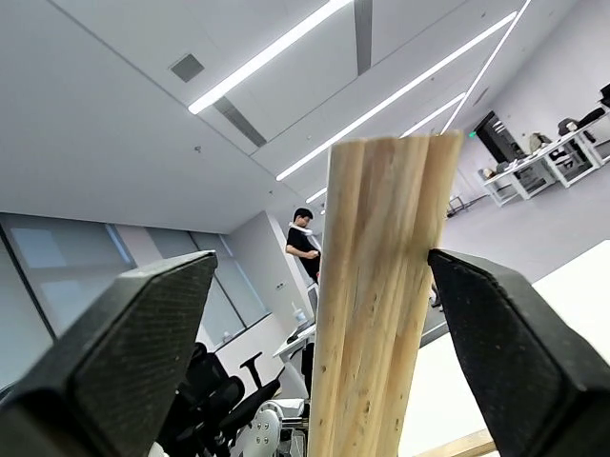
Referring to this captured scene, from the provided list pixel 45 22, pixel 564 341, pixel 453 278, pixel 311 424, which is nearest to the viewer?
pixel 564 341

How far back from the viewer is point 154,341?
65mm

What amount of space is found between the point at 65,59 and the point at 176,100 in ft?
2.129

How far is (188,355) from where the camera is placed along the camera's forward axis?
0.080 metres

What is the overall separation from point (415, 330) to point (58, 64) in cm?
219.6

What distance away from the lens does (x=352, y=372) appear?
0.361ft

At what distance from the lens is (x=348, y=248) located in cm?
10.0

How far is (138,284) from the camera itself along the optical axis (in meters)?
0.065

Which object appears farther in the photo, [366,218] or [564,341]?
[366,218]

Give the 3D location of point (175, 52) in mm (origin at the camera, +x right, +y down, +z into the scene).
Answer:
(-863, -1152, 1761)

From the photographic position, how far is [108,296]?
0.204 ft

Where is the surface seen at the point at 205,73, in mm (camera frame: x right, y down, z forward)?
(-766, -1150, 1979)

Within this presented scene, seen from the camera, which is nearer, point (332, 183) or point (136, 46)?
point (332, 183)

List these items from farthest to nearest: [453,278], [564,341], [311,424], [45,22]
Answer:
[45,22] > [311,424] > [453,278] > [564,341]

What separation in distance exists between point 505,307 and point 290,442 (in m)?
0.282

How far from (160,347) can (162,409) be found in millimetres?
15

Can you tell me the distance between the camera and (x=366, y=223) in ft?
0.321

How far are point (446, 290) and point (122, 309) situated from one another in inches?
3.25

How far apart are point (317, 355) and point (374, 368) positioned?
0.86 inches

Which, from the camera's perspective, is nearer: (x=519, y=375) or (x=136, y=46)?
(x=519, y=375)

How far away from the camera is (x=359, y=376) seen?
0.360ft

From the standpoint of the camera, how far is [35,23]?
4.251 feet

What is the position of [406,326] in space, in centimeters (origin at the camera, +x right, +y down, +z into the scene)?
(3.3, 3.1, 10.6)
